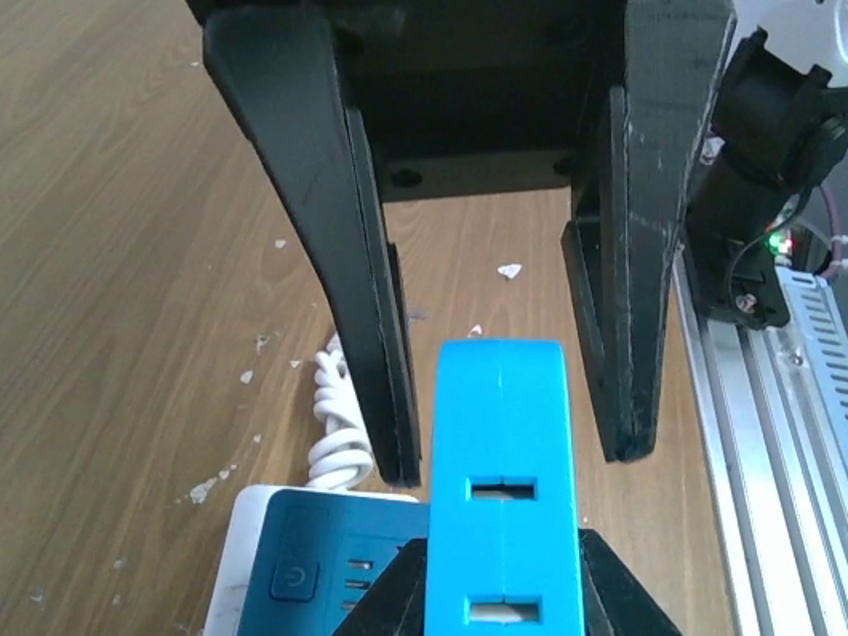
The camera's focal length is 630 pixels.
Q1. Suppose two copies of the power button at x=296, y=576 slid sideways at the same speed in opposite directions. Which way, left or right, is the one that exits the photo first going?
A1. left

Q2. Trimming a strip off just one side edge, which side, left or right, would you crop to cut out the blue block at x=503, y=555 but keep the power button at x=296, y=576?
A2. right

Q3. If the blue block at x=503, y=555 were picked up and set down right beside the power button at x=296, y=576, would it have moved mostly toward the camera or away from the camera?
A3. away from the camera

